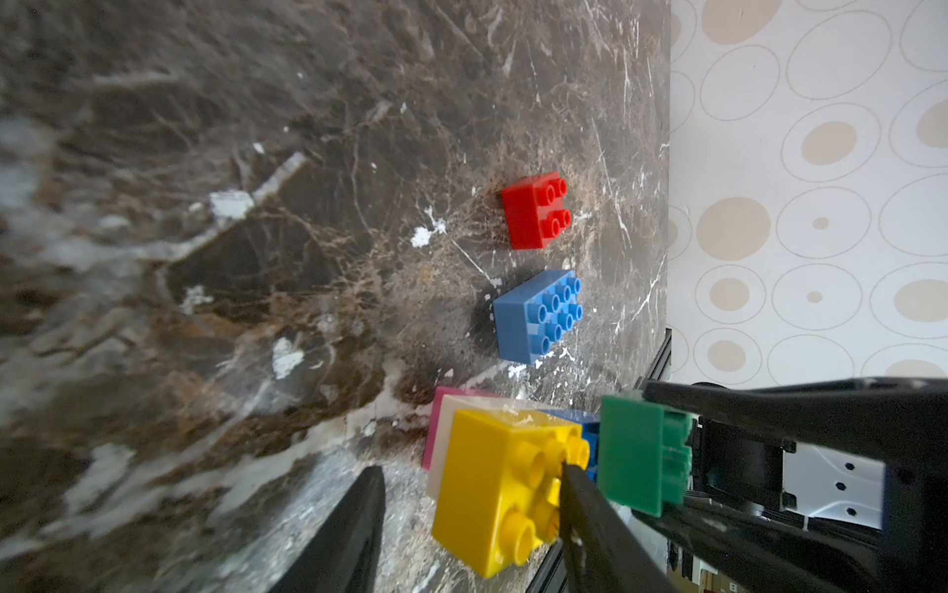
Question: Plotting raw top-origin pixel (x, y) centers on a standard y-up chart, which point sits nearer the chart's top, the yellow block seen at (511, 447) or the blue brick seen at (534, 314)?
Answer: The yellow block

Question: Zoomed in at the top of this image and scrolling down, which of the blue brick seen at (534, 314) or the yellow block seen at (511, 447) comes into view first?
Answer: The blue brick

